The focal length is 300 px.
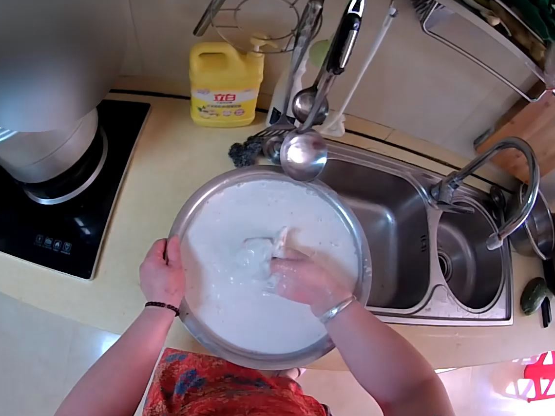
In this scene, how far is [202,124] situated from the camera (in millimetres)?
653

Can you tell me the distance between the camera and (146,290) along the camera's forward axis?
15.54 inches

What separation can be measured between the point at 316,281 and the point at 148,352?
25.0cm

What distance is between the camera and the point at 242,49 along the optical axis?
512mm

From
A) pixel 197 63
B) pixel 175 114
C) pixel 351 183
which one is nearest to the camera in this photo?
pixel 197 63

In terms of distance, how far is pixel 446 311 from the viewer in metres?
0.647

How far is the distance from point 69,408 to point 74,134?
0.430 metres

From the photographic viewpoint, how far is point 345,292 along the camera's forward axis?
16.46 inches

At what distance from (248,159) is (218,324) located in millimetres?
346

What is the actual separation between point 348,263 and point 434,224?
0.380 meters

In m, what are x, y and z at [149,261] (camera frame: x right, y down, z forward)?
(-0.185, 0.078, 0.406)

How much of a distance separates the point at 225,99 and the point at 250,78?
0.069 m

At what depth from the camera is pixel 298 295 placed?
0.432 metres

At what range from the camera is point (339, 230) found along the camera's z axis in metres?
0.537

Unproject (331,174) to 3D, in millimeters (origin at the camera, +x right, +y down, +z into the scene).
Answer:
(152, -93, 837)

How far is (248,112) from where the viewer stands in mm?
651

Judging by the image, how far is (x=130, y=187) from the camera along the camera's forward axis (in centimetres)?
58.6

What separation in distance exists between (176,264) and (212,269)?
0.073m

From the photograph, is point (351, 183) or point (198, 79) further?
point (351, 183)

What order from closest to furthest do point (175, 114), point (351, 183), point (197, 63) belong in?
point (197, 63) < point (175, 114) < point (351, 183)

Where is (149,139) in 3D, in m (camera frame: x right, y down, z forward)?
(-0.289, -0.161, 0.637)

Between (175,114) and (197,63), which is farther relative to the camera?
(175,114)
